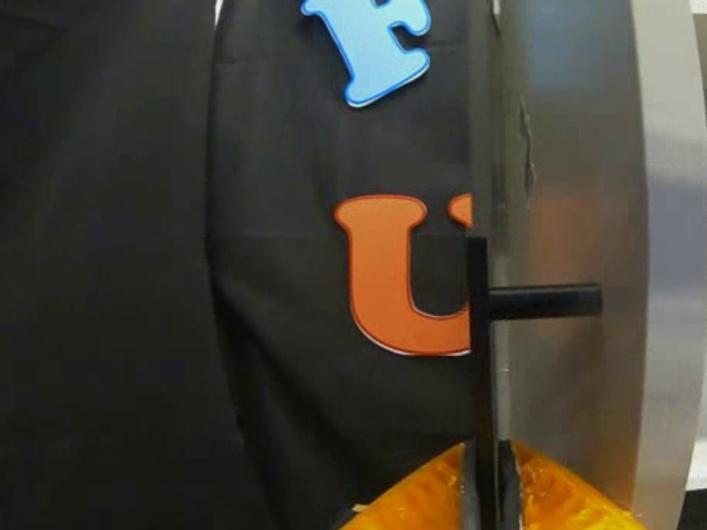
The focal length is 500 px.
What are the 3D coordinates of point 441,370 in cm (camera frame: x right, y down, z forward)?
(14.3, 20.6, 81.6)

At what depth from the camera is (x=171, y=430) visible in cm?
79.7

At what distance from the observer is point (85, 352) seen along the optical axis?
685 mm

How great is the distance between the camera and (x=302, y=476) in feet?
3.101

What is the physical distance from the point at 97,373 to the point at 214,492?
13.91 inches

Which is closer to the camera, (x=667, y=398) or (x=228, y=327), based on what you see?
(x=667, y=398)

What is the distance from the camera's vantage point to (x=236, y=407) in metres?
0.951

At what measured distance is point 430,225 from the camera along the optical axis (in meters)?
0.801

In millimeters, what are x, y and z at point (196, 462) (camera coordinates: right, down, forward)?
(-317, 410, 826)

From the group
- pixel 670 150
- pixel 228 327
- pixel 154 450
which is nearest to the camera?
pixel 670 150

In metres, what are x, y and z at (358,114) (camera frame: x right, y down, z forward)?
(-0.002, -0.296, 0.834)

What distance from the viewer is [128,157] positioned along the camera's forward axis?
742 millimetres

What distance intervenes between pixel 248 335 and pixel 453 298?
0.399m

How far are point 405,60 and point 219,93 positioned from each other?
0.365 meters

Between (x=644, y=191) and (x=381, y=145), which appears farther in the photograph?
(x=381, y=145)

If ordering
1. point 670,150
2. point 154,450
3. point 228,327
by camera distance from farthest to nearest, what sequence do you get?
point 228,327 > point 154,450 > point 670,150

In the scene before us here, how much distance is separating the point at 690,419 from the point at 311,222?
794 millimetres

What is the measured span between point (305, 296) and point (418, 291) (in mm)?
204

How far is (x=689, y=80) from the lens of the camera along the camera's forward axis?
0.087m

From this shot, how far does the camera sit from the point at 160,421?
2.567 feet

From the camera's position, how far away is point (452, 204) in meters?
0.793

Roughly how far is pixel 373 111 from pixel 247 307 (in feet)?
1.513

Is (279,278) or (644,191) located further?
(279,278)
